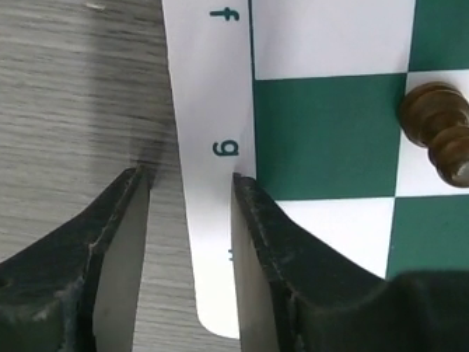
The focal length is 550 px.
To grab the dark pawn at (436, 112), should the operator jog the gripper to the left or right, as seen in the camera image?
right

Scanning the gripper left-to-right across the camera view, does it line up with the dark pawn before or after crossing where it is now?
after

